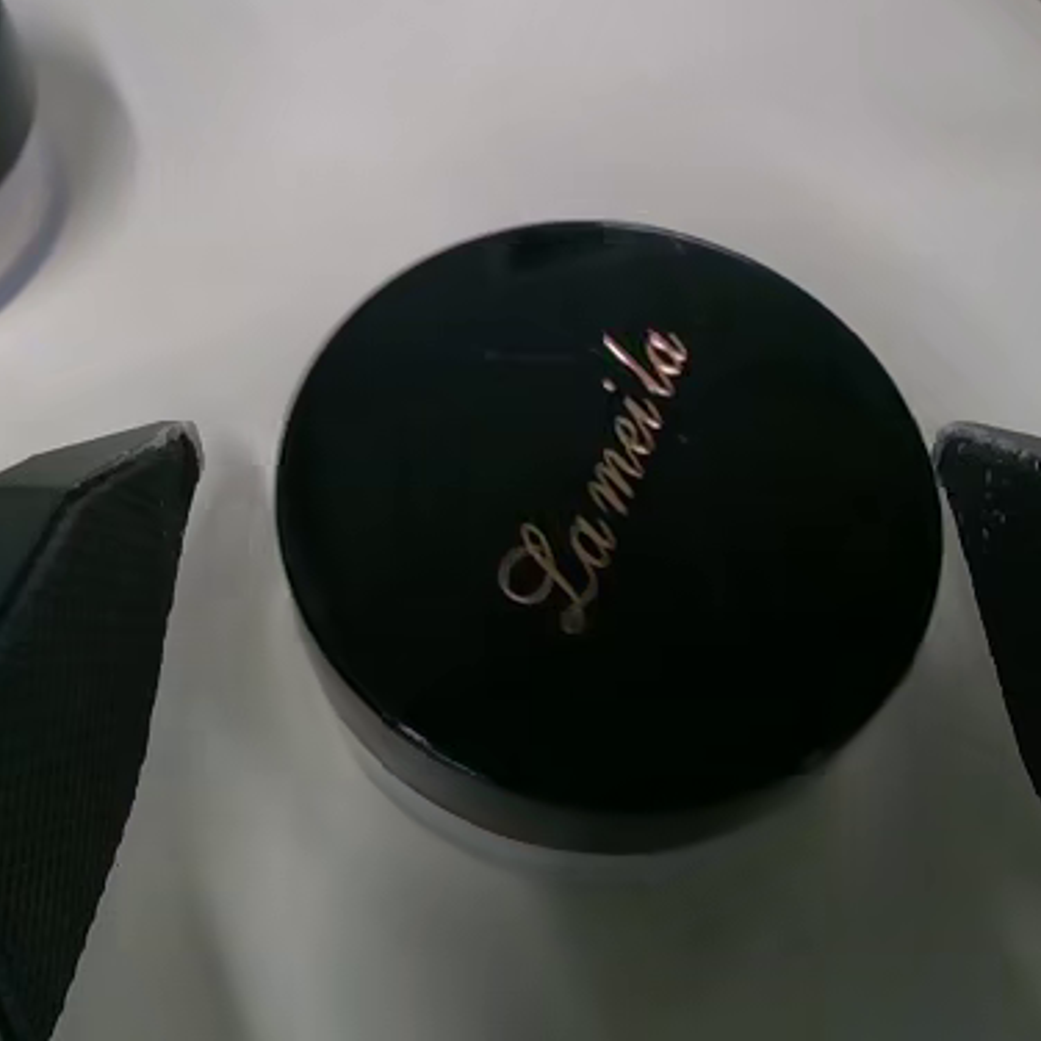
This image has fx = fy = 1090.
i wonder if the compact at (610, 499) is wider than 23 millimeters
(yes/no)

yes

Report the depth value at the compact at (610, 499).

About 80 millimeters.

